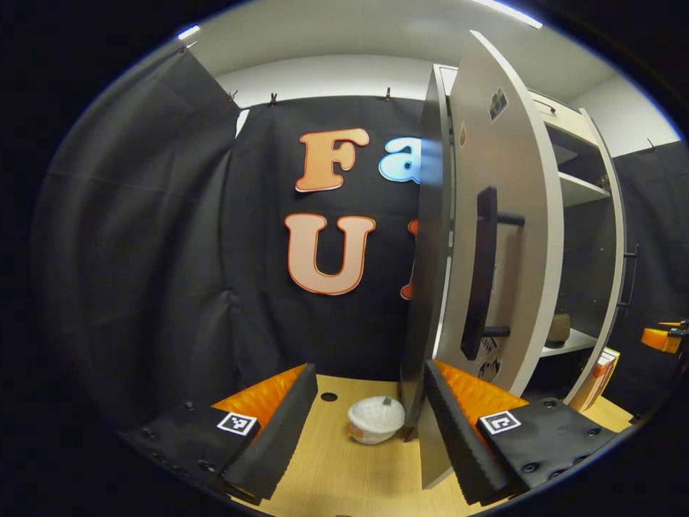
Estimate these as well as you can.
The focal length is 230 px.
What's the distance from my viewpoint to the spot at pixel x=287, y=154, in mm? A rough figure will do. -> approx. 819 millimeters
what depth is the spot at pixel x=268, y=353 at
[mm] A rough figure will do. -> approx. 835 millimeters
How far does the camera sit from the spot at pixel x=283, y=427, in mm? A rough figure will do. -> approx. 75 millimeters
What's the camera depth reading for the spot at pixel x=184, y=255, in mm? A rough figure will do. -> approx. 670 millimeters
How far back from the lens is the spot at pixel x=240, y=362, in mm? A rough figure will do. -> approx. 792 millimeters
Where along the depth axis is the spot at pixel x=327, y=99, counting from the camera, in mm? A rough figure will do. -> approx. 829 millimeters
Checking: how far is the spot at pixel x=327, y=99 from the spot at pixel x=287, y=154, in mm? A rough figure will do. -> approx. 395 millimeters
